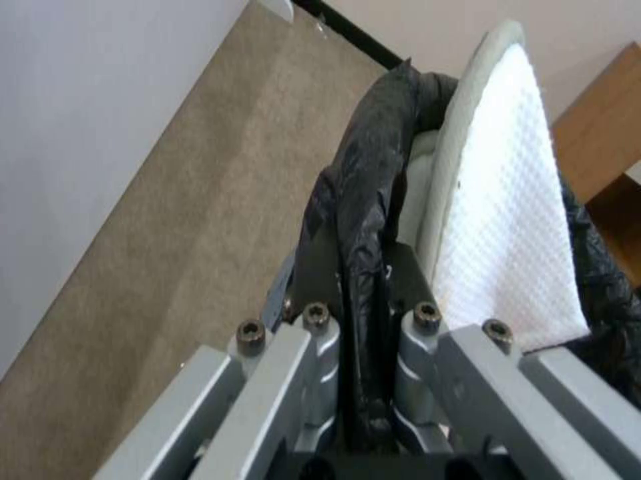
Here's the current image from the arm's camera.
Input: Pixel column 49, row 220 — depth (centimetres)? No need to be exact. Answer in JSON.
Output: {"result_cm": 41}
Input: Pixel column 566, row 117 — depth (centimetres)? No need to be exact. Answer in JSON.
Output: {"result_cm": 116}
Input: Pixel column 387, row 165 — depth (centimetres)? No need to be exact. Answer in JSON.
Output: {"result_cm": 11}
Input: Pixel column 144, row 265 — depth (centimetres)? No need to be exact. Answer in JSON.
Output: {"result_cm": 55}
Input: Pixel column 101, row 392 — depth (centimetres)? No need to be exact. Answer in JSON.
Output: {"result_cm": 45}
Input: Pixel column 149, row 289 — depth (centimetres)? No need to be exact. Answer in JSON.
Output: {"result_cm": 54}
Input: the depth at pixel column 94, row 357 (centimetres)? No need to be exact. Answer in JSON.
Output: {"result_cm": 47}
